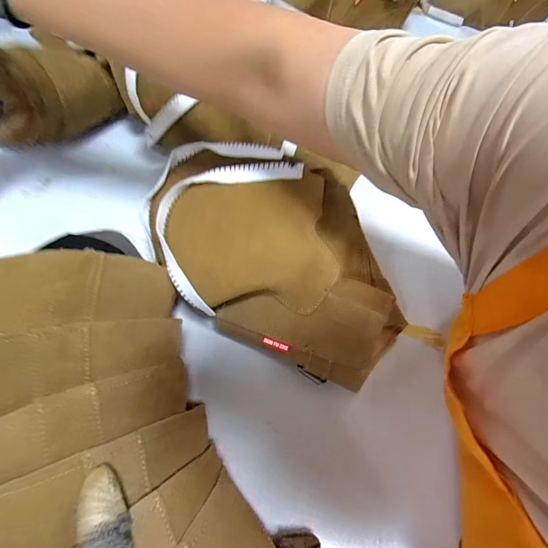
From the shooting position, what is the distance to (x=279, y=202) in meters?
0.333

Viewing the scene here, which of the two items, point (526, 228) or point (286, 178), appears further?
point (286, 178)

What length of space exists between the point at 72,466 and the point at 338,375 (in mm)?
215

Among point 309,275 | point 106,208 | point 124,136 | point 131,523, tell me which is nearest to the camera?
point 131,523

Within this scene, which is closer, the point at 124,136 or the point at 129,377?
the point at 129,377

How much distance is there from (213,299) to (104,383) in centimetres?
11.6

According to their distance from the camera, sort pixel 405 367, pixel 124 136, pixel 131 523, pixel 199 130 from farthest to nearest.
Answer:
pixel 124 136 > pixel 199 130 > pixel 405 367 > pixel 131 523

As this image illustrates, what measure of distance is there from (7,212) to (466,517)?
659 millimetres

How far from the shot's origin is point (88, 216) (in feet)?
1.644

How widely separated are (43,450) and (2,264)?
156 mm

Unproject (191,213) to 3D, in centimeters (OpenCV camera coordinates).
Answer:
(-8.7, -6.5, 34.7)

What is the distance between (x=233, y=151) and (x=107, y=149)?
0.955ft

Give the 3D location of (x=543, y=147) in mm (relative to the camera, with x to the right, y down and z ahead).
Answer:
(127, -60, 152)

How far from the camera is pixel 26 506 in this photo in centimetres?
19.4

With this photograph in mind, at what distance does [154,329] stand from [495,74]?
11.49 inches

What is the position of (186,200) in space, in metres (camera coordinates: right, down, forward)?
(-0.094, -0.080, 0.353)

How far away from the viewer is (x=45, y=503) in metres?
0.196

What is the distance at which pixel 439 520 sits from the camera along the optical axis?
29.7cm

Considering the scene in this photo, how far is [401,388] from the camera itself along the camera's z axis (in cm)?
34.7

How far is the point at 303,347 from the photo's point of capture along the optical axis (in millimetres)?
318

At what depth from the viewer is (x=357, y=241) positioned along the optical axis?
1.132 feet

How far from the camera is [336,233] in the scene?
0.336 metres
